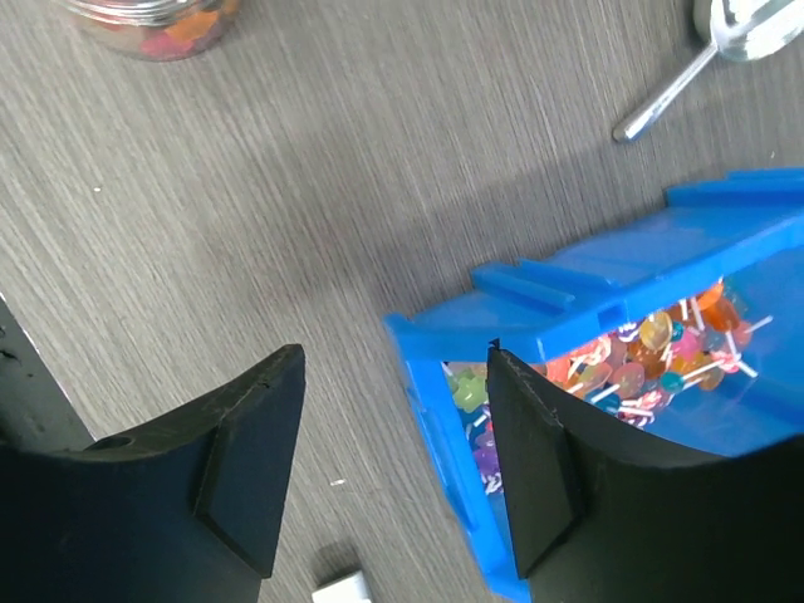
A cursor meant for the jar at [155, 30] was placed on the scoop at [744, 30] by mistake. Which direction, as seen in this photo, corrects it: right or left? Left
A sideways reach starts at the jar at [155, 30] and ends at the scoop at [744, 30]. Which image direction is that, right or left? Right
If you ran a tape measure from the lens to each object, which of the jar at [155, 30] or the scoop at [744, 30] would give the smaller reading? The jar
